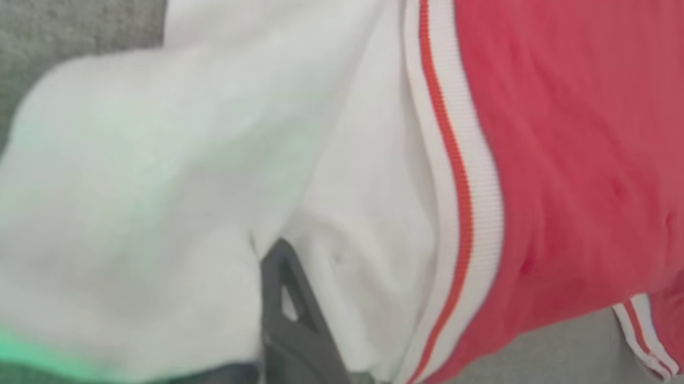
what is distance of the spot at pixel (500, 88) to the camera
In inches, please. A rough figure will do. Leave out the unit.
6
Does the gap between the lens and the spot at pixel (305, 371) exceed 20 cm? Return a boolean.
false
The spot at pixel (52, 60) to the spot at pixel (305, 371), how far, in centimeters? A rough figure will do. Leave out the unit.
6
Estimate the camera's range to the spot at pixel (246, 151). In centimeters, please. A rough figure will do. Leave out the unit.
9
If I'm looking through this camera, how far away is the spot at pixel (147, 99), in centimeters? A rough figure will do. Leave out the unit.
8
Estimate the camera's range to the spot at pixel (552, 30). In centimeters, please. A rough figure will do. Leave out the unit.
17
